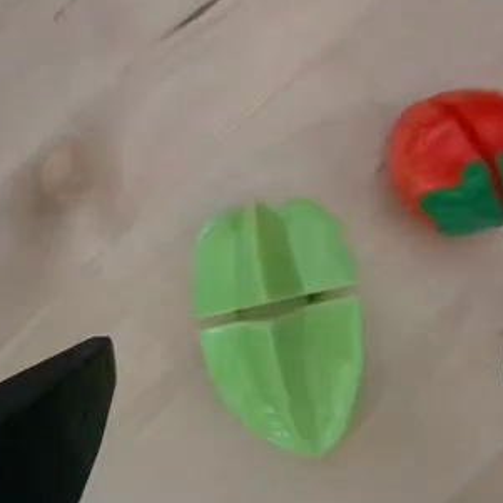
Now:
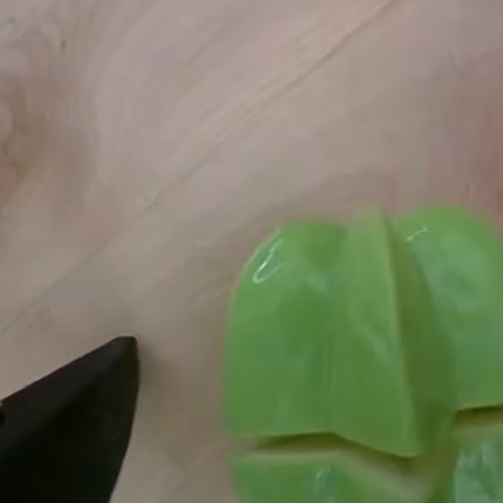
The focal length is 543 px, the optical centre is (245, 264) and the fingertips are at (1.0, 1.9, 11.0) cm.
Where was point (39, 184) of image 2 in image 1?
[90, 197]
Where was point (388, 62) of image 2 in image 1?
[286, 120]
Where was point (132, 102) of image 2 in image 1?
[141, 149]
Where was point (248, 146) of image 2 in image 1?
[207, 169]
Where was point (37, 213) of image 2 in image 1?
[90, 214]
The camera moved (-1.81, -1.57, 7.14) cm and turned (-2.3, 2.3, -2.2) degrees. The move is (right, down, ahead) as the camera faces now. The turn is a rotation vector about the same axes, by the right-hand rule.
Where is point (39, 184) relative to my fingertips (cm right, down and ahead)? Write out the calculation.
Same point in image 1: (90, 197)
Lens distortion: small
With the camera's turn undone = (90, 197) rotated by (2.3, -2.3, 2.2) degrees = (68, 167)
Parallax in x = 68 - 39 = 29 px
Pixels from centre = 68 - 245 = -177 px
Depth = (focal length * move right - pixels from centre * move ahead) / parallax = (543 * (-1.81) - (-177) * 7.14) / 29 = (-982.83 - (-1263.78)) / 29 = 280.95 / 29 = 9.7 cm
Right of the camera = (x - centre x) * depth / focal length = (39 - 245) * 9.7 / 543 = -3.7 cm
Down from the camera = (y - centre y) * depth / focal length = (184 - 264) * 9.7 / 543 = -1.4 cm
From the fingertips = (right, down, depth) - fingertips = (-3.7, -1.4, 9.7) - (1.0, 1.9, 11.0) = (-4.7, -3.3, -1.3) cm
If I closed now, would that point be between the fingertips? no
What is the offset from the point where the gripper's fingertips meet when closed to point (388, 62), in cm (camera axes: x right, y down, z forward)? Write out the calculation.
Same point in image 1: (286, 120)
Lens distortion: small
With the camera's turn undone = (286, 120) rotated by (2.3, -2.3, 2.2) degrees = (270, 98)
Parallax in x = 270 - 388 = -118 px
Pixels from centre = 270 - 245 = 25 px
Depth = (focal length * move right - pixels from centre * move ahead) / parallax = (543 * (-1.81) - 25 * 7.14) / (-118) = (-982.83 - 178.5) / (-118) = -1161.33 / (-118) = 9.8 cm
Right of the camera = (x - centre x) * depth / focal length = (388 - 245) * 9.8 / 543 = 2.6 cm
Down from the camera = (y - centre y) * depth / focal length = (62 - 264) * 9.8 / 543 = -3.6 cm
From the fingertips = (right, down, depth) - fingertips = (2.6, -3.6, 9.8) - (1.0, 1.9, 11.0) = (1.6, -5.5, -1.2) cm
If I closed now, would that point be between the fingertips? no
